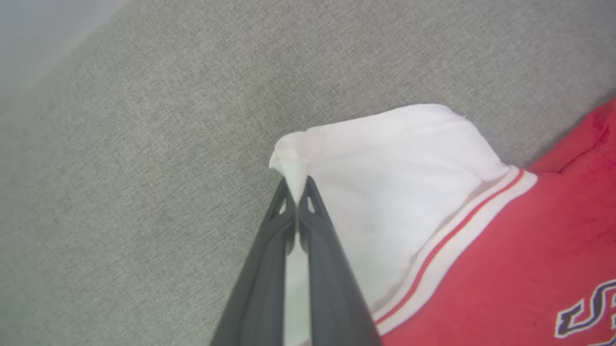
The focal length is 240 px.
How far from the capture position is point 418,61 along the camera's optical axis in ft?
0.463

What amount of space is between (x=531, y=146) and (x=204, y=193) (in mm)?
202

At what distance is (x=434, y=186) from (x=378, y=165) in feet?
0.115

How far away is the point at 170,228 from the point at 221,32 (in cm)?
12.8

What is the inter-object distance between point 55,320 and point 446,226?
26.3cm

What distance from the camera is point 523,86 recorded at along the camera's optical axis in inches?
5.48

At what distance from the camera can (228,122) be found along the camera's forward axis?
144mm

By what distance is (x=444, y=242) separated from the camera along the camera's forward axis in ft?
0.450

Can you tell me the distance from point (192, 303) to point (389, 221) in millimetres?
131

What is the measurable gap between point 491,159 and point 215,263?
178 millimetres

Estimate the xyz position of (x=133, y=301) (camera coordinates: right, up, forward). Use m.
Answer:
(-0.111, -0.087, 0.143)

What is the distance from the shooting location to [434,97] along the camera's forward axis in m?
0.140

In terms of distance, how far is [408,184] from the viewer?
139 mm

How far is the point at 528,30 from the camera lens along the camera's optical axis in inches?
5.51

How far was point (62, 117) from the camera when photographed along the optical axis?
0.499 ft

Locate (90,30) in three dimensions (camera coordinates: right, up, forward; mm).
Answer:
(-155, 95, 157)

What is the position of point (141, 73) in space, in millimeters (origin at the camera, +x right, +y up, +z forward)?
(-109, 60, 150)

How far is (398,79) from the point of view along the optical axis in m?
0.141
